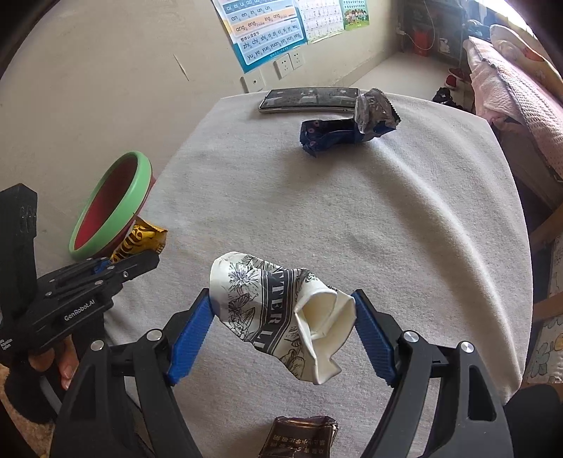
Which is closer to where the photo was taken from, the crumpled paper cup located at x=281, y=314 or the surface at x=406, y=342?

Looks like the surface at x=406, y=342.

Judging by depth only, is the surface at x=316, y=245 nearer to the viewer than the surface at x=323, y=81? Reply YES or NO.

YES

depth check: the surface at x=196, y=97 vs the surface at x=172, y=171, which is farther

The more distant is the surface at x=196, y=97.

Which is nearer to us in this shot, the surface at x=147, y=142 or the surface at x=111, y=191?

The surface at x=111, y=191 sits closer.

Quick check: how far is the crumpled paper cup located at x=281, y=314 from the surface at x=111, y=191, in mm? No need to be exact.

That's roughly 522 millimetres.

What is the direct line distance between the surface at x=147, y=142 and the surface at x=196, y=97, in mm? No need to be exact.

roughly 203 millimetres

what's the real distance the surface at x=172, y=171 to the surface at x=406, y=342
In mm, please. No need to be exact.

Around 364 millimetres.

